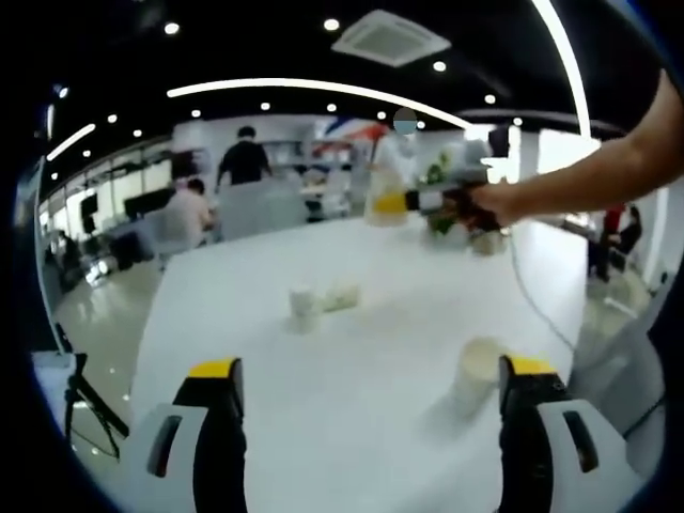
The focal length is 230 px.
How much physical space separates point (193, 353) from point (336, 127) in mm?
5914

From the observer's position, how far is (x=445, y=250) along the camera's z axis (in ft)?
2.689

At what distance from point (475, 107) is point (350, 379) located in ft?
19.240

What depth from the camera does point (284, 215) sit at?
1.114 metres

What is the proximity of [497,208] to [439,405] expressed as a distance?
0.992 feet

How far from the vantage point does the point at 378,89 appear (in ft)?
12.622

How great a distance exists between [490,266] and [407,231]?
45.6 centimetres

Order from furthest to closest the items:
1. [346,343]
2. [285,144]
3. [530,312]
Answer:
[285,144] > [530,312] > [346,343]

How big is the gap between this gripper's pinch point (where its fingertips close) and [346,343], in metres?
0.277

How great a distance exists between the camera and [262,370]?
0.312 metres

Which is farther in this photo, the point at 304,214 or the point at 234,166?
the point at 234,166

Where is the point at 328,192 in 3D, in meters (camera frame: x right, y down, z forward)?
(-0.460, -0.884, 2.792)

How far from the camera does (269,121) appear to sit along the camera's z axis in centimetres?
406.8

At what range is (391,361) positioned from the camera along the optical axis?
344mm

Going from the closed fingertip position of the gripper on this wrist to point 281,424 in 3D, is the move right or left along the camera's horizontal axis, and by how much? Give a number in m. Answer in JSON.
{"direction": "left", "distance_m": 0.106}

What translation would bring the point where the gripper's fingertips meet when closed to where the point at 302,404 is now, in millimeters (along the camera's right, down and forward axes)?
(-82, 145, 137)

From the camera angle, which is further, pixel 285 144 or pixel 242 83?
pixel 285 144

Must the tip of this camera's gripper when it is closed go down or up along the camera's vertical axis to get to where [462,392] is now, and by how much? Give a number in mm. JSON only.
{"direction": "down", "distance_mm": 103}

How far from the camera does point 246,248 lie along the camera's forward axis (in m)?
0.840

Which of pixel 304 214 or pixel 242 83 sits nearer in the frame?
pixel 304 214

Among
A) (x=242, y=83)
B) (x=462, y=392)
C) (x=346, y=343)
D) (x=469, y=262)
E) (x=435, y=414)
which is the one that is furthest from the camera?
(x=242, y=83)

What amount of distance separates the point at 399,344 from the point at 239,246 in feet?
2.624

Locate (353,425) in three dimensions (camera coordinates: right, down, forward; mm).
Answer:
(-15, 207, 236)

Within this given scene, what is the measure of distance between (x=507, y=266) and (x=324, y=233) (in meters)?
0.769

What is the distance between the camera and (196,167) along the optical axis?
2052 millimetres

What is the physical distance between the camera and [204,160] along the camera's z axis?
2.153 metres

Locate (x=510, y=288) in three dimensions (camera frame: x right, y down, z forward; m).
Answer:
(0.415, 0.073, 0.554)
